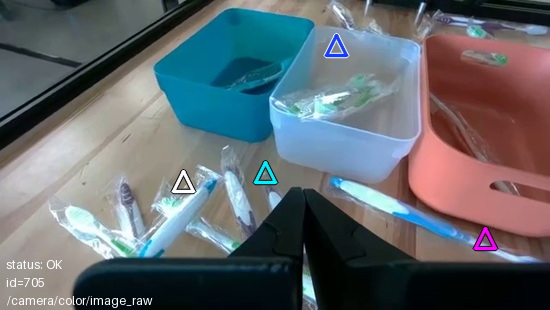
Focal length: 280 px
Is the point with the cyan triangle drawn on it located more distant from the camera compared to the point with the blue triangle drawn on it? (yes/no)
No
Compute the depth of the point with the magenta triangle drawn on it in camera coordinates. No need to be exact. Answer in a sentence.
It's roughly 22 centimeters from the lens.
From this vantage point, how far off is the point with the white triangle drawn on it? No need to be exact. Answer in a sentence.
The depth is 26 centimeters.
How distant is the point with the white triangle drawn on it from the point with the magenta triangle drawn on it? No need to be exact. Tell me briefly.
Around 26 centimeters.
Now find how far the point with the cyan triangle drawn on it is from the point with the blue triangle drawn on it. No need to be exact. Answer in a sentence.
My estimate is 21 centimeters.
